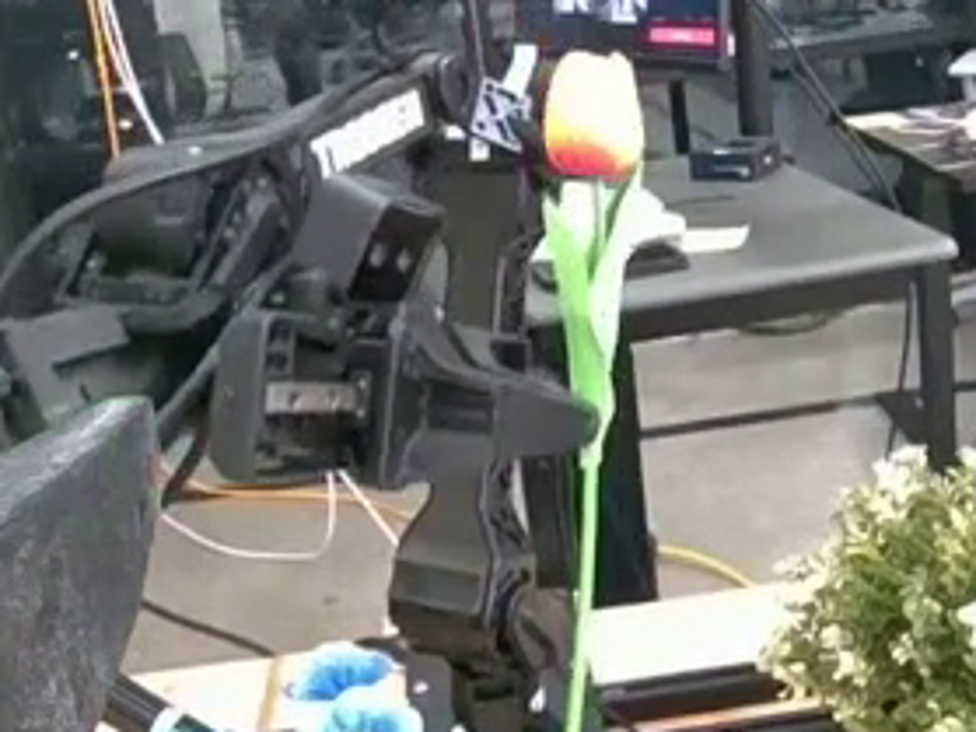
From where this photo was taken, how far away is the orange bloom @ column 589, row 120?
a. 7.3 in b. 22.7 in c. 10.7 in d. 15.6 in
d.
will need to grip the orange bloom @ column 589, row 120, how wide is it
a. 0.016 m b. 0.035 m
b.
